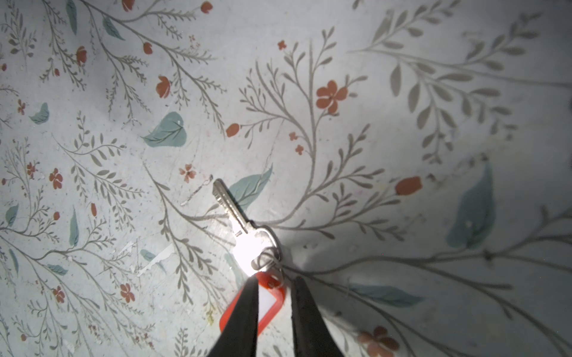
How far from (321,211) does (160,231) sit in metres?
0.103

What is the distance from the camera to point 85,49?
138 millimetres

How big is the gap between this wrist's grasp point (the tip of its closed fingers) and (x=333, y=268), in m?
0.030

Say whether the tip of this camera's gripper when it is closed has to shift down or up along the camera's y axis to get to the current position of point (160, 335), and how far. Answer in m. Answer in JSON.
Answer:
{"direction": "down", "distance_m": 0.054}

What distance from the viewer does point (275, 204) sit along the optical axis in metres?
0.102

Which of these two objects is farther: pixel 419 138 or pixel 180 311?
pixel 180 311

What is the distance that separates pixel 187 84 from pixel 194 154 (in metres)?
0.037

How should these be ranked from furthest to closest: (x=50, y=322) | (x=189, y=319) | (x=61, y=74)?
(x=50, y=322) → (x=61, y=74) → (x=189, y=319)

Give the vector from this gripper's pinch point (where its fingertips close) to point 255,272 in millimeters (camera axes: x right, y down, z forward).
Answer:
(-10, 0, 15)

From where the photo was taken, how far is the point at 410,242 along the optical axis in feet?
0.274

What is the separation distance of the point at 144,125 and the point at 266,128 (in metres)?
0.082

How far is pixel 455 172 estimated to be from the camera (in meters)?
0.077

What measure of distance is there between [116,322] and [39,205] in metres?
0.118

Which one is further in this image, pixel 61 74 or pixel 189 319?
pixel 61 74

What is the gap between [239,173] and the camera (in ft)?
0.351

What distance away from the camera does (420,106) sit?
0.078 m

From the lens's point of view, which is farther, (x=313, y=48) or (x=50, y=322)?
(x=50, y=322)

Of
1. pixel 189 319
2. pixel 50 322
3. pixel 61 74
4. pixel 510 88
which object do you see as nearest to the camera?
pixel 510 88

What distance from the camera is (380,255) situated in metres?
0.088

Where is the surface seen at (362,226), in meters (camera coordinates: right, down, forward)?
(0.039, 0.022, 0.089)

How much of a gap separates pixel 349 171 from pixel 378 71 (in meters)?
0.040

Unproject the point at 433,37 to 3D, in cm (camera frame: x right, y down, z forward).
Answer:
(5.9, -4.8, 7.5)

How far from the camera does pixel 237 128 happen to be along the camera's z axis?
0.105m

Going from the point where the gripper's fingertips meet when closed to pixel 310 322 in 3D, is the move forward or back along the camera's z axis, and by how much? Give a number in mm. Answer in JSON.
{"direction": "back", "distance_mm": 29}

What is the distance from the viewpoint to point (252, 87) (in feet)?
0.330

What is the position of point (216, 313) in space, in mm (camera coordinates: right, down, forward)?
(-35, 78, 120)

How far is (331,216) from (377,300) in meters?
0.040
